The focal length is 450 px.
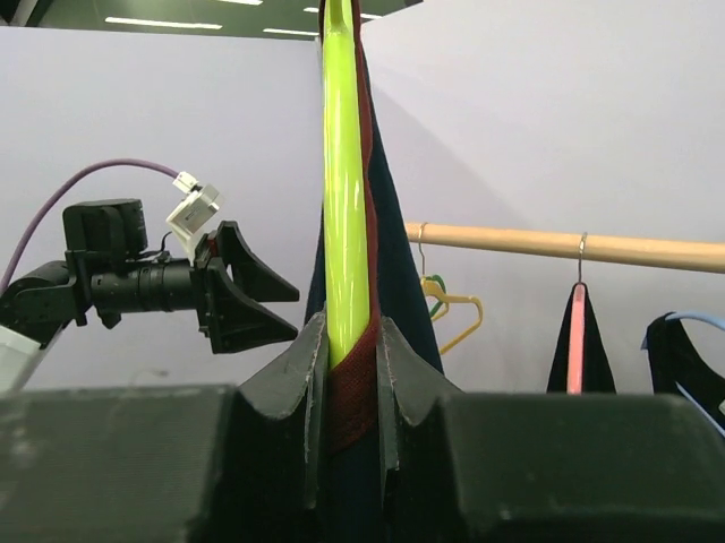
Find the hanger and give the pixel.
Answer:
(342, 170)

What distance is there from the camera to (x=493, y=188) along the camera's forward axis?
0.844m

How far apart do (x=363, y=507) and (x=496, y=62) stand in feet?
2.721

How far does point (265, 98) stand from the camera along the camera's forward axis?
3.248ft

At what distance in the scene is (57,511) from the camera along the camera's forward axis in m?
0.029

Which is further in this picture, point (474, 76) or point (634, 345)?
point (474, 76)

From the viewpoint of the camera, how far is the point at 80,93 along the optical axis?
78.3cm

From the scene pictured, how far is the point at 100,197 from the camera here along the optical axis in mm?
818

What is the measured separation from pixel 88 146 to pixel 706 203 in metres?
1.005

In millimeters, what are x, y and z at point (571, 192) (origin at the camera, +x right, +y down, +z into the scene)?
(348, -131, 740)

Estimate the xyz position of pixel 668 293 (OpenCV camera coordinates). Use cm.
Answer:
(47.1, 3.5, 67.9)

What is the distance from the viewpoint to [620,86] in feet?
2.134

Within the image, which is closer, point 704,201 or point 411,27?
point 704,201

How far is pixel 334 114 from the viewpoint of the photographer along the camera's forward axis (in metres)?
0.139

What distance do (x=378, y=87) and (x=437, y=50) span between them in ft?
0.562

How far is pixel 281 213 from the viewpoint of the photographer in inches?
41.16

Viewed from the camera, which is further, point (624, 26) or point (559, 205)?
point (559, 205)

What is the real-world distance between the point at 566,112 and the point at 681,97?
0.157m
